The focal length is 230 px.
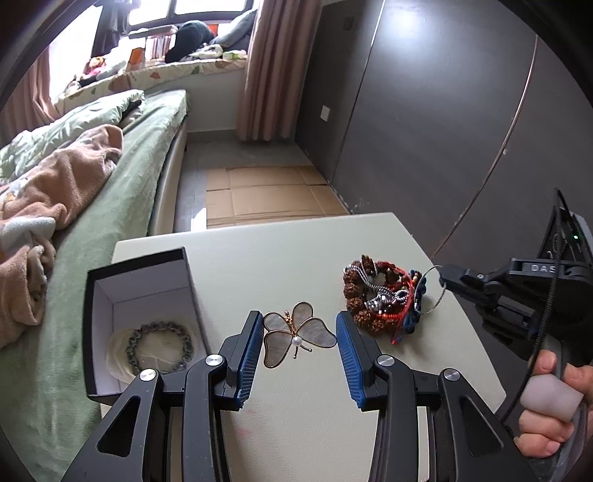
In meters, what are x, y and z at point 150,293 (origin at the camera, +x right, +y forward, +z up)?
(-0.152, 0.198, -0.036)

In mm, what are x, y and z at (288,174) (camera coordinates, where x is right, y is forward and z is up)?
(-55, 1279, 491)

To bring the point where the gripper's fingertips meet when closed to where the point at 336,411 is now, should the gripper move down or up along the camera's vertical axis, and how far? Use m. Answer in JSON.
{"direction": "down", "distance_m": 0.100}

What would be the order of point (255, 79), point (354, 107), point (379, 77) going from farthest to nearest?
point (255, 79) > point (354, 107) > point (379, 77)

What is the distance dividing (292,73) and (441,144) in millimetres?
1148

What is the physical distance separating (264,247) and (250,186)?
3.138ft

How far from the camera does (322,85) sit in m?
1.100

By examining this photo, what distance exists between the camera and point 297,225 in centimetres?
31.3

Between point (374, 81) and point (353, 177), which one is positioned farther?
point (353, 177)

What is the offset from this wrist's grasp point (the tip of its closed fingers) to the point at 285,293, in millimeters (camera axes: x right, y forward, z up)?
(-13, 110, -2)

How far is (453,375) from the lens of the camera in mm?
63

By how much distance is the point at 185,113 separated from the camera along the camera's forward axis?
1.006 meters

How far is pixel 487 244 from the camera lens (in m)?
0.468

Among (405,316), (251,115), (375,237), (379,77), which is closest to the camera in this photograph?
(405,316)

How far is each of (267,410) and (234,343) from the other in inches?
4.51

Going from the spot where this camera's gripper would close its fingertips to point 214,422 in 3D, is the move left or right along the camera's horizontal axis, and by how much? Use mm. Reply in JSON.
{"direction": "left", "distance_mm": 24}

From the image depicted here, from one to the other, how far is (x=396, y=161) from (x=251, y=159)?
0.931 metres

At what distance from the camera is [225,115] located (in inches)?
52.94

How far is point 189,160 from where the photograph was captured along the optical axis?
123.6cm

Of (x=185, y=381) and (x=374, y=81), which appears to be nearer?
(x=185, y=381)

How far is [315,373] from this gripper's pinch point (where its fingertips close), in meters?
0.092

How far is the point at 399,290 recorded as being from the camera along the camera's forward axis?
0.773ft

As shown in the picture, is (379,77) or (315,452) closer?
(315,452)

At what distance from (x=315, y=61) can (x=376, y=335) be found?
1652mm

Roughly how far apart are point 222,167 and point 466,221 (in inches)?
49.15

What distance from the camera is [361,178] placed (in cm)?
97.3

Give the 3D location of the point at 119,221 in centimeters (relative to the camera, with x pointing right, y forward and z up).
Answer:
(-27.8, 27.2, 5.7)
